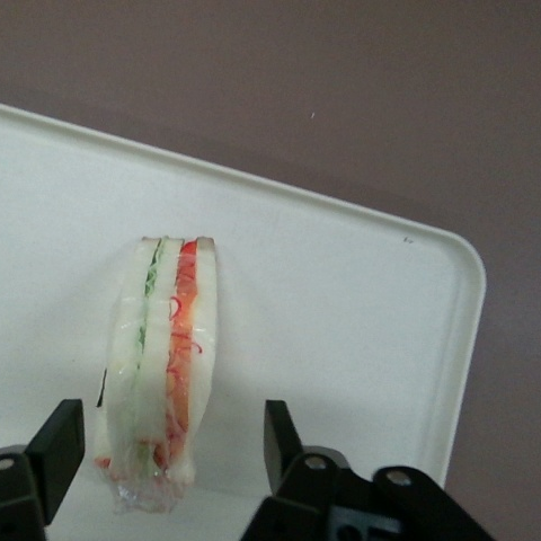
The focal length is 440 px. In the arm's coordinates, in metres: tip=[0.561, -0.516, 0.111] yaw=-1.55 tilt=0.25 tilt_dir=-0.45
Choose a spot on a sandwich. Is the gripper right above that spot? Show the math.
Sandwich: pixel (162, 361)
Going straight down, the gripper lands at: (174, 400)
Gap right in the image ≈ -0.006 m
Gap up in the image ≈ 0.016 m
Image right, in the arm's axes = (cos(yaw), sin(yaw)) = (cos(-1.55), sin(-1.55)) = (0.021, -1.000)
Image up, in the arm's axes = (-sin(yaw), cos(yaw)) = (1.000, 0.021)
Move = gap right * image right + gap up * image up = -0.006 * (0.021, -1.000) + 0.016 * (1.000, 0.021) = (0.016, 0.006) m
New position = tip + move = (0.561, -0.516) + (0.016, 0.006) = (0.577, -0.510) m
Distance to move = sqrt(0.016^2 + 0.006^2) = 0.017 m
Lined up (within 0.02 m)? 0.017 < 0.02, so yes
